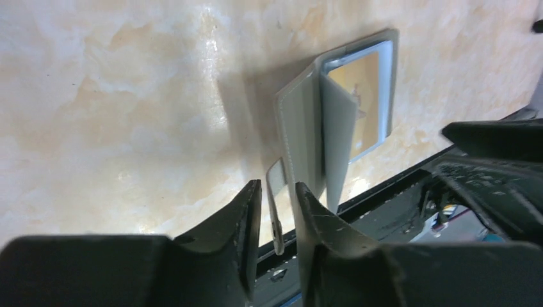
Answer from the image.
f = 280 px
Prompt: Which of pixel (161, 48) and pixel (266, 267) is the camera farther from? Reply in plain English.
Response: pixel (266, 267)

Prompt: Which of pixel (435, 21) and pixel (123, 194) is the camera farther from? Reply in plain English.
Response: pixel (435, 21)

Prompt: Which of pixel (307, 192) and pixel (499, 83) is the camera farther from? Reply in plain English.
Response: pixel (499, 83)

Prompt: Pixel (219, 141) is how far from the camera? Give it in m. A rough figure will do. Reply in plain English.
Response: The depth is 0.18 meters.

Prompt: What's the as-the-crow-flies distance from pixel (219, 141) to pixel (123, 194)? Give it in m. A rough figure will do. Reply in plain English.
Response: Estimated: 0.06 meters.

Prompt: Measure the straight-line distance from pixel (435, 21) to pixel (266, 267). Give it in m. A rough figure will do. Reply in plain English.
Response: Straight line: 0.29 meters.

